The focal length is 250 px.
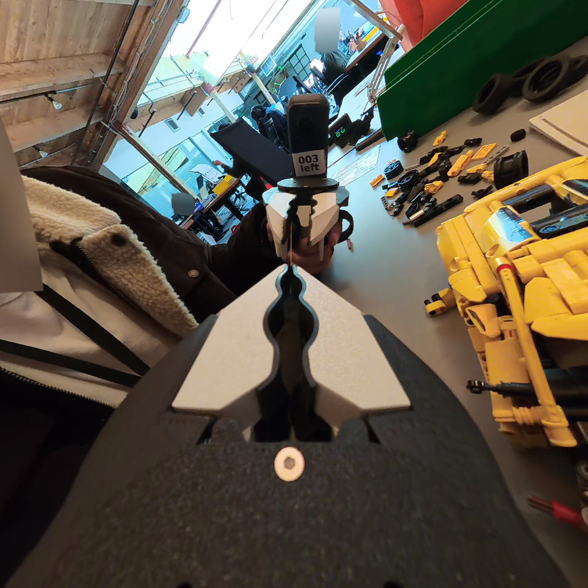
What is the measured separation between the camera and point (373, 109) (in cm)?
81.5

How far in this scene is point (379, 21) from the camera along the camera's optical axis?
67.8cm

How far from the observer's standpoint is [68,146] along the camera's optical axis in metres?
4.807

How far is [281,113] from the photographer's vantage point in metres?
3.859

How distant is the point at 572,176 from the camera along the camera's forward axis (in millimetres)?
157

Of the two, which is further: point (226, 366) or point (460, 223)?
point (460, 223)

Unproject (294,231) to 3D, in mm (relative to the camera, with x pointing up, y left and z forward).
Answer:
(74, -1, 293)

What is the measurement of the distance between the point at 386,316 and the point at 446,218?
0.141m

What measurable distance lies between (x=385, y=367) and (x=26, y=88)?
5135 mm

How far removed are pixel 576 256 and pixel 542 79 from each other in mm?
359

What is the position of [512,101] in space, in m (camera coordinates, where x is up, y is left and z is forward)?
(0.267, -0.304, 0.343)

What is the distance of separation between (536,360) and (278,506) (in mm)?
121

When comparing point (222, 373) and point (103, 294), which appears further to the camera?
point (103, 294)

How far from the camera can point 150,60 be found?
4.029m

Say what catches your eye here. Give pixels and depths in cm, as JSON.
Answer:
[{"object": "green bin", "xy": [461, 70], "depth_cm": 37.4}]

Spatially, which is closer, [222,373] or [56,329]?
[222,373]

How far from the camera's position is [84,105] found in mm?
4394

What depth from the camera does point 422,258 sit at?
0.264 meters
